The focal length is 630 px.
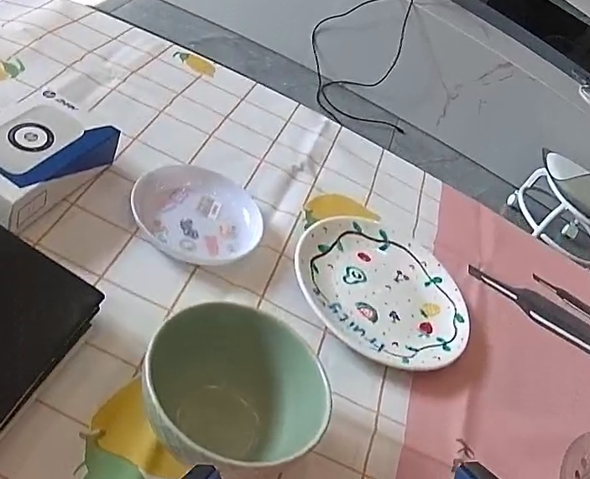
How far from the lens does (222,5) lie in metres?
1.560

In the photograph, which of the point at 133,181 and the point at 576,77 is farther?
the point at 576,77

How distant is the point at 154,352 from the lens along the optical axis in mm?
290

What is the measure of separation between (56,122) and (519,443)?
39.8cm

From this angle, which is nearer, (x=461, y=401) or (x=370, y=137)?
(x=461, y=401)

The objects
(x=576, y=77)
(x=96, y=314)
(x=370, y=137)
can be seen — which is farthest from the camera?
(x=576, y=77)

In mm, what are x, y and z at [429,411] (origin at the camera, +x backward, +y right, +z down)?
(-401, 90, 114)

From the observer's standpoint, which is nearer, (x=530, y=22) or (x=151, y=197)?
(x=151, y=197)

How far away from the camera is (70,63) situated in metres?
0.516

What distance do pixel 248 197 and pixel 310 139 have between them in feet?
0.457

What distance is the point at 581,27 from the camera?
1.566m

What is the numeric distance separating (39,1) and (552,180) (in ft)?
3.812

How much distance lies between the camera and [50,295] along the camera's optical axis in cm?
31.7

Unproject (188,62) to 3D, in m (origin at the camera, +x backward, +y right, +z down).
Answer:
(-0.601, -0.106, -0.177)

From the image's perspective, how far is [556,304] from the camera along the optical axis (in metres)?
0.563

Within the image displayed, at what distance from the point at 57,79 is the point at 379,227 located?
0.980ft

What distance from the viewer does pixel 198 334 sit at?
32.1 centimetres

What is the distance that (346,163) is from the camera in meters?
0.573

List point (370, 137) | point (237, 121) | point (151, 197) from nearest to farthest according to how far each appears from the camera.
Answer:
point (151, 197) < point (237, 121) < point (370, 137)

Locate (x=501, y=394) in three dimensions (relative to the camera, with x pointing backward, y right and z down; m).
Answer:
(-0.442, 0.155, 0.114)

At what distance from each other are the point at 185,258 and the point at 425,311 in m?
0.185

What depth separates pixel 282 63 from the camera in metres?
1.579

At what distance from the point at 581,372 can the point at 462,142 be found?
1178 millimetres
